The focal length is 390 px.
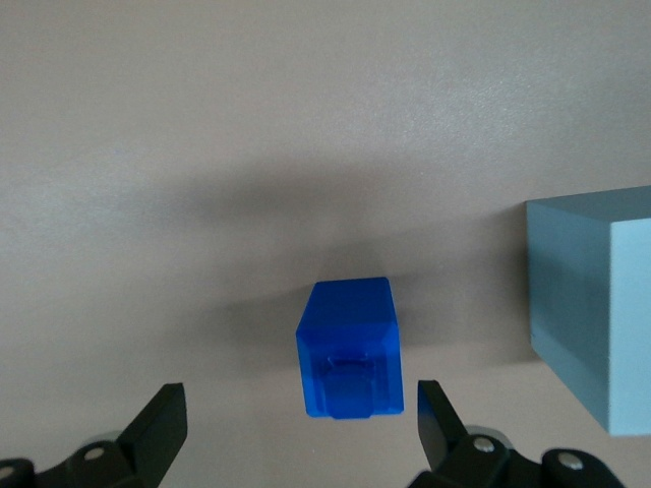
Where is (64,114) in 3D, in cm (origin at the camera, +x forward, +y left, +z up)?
(23.4, 16.0, 7.9)

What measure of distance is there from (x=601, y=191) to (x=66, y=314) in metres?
0.339

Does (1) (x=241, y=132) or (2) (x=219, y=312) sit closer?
(1) (x=241, y=132)

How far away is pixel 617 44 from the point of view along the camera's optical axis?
20.1 centimetres

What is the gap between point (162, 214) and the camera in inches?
9.47

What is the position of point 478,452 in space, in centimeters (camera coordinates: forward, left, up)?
(9.1, -3.5, -4.9)

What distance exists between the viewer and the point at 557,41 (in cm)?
20.3

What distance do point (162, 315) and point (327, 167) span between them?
14.3 cm

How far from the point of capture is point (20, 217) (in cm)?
24.9

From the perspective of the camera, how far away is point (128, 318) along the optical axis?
0.256 m

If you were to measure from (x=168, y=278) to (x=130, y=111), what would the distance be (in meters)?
0.103

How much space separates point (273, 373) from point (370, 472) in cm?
9.5

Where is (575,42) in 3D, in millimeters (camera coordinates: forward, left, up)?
(202, -128, 106)

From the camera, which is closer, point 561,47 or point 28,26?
point 561,47

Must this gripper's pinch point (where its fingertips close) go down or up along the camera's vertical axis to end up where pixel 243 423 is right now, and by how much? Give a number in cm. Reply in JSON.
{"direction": "down", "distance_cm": 6.8}

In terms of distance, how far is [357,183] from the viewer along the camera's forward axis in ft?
0.743

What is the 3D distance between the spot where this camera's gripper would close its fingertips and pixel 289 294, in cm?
9.2

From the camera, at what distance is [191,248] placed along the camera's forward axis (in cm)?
24.3

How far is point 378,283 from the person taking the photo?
22.5 centimetres

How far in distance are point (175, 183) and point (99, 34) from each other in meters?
0.094

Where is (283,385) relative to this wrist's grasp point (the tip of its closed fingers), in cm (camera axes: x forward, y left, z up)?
(10.1, 2.1, -3.9)

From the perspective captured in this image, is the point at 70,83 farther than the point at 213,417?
No

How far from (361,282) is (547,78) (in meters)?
0.149

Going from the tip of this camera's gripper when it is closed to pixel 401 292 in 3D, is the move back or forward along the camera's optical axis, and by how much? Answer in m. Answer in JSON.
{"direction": "forward", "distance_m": 0.082}

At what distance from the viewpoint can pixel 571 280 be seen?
17.9 centimetres
